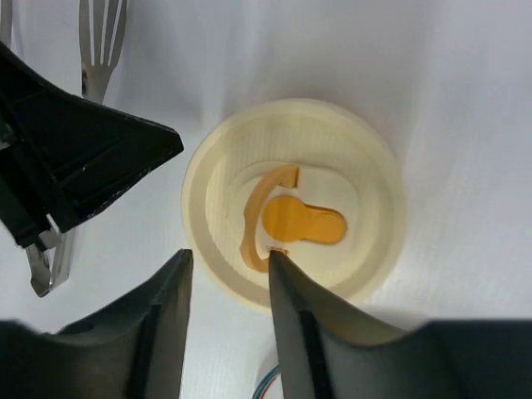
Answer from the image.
What is the separation between the fingertips and the orange handle?
54 mm
